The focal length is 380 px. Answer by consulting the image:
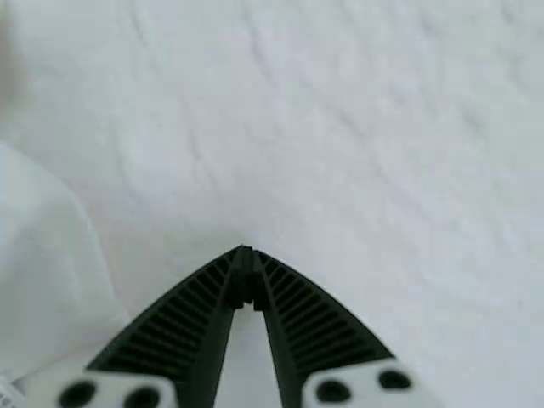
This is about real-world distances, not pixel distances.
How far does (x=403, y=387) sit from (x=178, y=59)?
112 millimetres

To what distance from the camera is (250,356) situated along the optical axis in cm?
13.8

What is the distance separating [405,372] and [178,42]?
0.374 feet

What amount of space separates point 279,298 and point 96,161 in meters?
0.079

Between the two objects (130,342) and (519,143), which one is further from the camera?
(519,143)

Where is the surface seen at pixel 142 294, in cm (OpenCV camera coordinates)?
(-4.6, 3.2, 13.6)

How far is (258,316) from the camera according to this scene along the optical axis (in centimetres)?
13.5

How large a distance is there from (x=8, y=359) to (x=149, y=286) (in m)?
0.060

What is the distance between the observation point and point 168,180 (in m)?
0.131

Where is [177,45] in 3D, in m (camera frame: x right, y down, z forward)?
(-0.031, -0.052, 0.125)

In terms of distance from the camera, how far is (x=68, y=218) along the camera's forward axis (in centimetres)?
13.2

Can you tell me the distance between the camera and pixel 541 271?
0.128 m

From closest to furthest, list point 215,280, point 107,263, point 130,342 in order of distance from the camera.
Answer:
point 130,342 → point 215,280 → point 107,263

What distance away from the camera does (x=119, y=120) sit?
0.129 metres

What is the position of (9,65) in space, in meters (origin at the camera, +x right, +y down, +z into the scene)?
(-0.088, -0.047, 0.129)

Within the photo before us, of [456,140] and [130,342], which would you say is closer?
[130,342]

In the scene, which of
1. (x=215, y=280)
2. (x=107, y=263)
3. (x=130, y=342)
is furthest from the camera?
(x=107, y=263)

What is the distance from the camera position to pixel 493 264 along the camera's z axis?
12.9cm

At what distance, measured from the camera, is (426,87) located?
0.405 ft

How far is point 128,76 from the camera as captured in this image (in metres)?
0.127

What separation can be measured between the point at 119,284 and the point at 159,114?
0.200 feet

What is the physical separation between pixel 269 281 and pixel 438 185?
65mm
